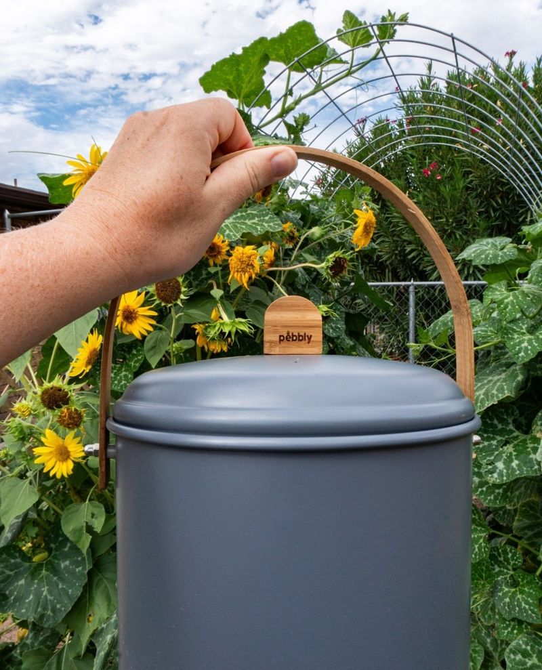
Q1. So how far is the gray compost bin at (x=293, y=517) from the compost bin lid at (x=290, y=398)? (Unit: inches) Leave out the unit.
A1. 2.4

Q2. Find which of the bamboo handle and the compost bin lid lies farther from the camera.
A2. bamboo handle

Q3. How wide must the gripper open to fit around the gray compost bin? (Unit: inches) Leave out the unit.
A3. 7.3

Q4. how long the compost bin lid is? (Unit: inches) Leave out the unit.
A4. 7.4

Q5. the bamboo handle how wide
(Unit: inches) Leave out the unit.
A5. 8.9

